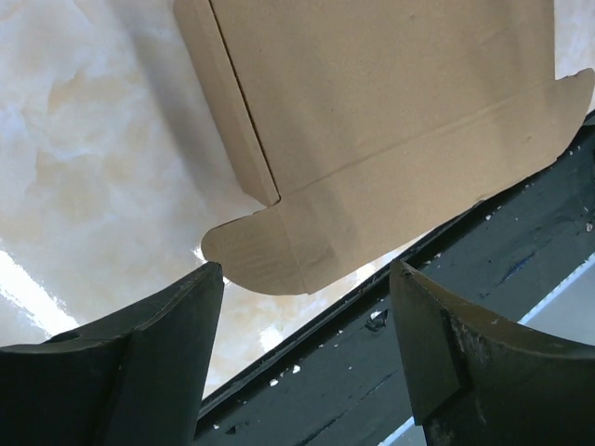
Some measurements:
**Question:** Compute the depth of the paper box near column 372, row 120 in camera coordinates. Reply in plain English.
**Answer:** 16.0 cm.

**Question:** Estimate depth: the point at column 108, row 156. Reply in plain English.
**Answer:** Roughly 16.9 cm.

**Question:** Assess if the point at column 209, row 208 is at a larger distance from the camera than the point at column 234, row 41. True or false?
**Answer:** true

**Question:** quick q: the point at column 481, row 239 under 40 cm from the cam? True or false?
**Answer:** true

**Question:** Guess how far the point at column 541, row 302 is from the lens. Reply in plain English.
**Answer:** The point at column 541, row 302 sits about 33.5 cm away.

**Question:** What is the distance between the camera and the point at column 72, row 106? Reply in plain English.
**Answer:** Maybe 15.9 cm.

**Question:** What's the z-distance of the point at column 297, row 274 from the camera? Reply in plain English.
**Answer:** The depth is 16.4 cm.

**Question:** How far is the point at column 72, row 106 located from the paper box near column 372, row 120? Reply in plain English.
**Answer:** Best guess: 13.3 cm.

